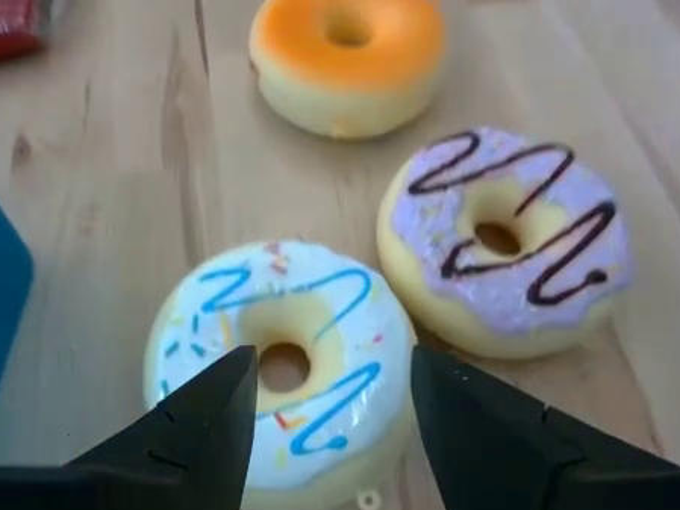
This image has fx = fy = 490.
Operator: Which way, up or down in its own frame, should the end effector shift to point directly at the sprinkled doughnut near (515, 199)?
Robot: Shift up.
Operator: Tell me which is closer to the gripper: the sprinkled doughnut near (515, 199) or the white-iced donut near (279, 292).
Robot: The closer one is the white-iced donut.
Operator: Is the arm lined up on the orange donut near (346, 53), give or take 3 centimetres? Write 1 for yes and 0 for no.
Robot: 0
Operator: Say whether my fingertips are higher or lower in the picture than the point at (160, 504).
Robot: In the picture, the fingertips appear higher than the point at (160, 504).
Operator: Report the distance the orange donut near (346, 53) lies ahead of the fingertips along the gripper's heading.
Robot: The orange donut near (346, 53) is 11.2 centimetres ahead.
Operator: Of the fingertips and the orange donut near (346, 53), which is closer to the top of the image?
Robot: The orange donut near (346, 53) is closer to the top edge than the fingertips.
